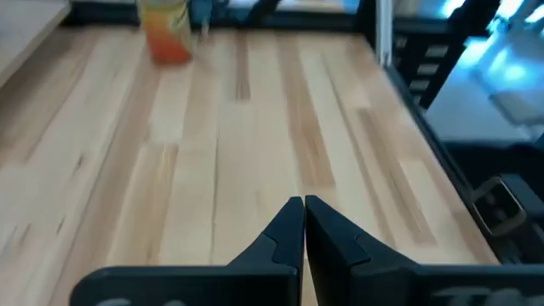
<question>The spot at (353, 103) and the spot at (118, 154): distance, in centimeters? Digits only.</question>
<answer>31.9</answer>
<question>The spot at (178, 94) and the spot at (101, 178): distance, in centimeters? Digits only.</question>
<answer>15.7</answer>
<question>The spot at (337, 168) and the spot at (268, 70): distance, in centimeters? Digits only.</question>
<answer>21.5</answer>
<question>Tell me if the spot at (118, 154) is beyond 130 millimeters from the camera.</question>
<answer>Yep.</answer>
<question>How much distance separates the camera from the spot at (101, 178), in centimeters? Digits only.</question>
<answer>30.4</answer>
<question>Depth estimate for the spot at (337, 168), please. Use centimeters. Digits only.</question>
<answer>33.8</answer>
